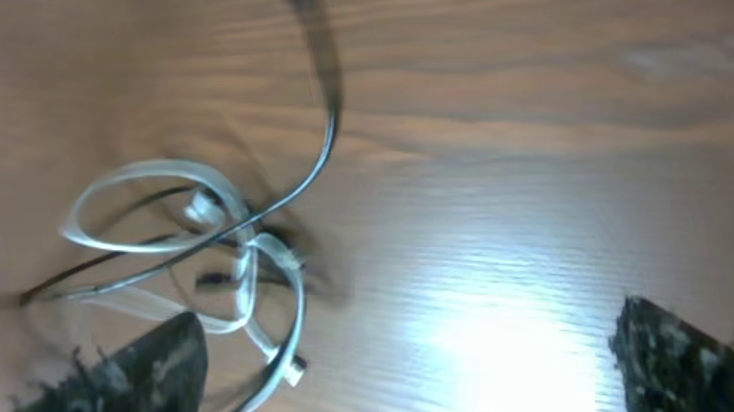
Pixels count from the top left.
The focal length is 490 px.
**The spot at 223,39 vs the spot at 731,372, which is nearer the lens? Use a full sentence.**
Between the spot at 223,39 and the spot at 731,372, the lens is nearest to the spot at 731,372.

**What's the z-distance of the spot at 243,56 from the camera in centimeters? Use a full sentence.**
Along the camera's viewing axis, the spot at 243,56 is 31.6 cm out.

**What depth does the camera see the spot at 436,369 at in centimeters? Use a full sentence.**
The range from the camera to the spot at 436,369 is 29.8 cm.

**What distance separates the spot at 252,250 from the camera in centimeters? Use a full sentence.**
The scene depth at the spot at 252,250 is 34.8 cm.

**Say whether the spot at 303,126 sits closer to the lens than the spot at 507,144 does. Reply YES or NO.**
NO.

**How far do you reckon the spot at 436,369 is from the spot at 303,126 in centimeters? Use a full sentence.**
The real-world distance between the spot at 436,369 and the spot at 303,126 is approximately 17.0 cm.

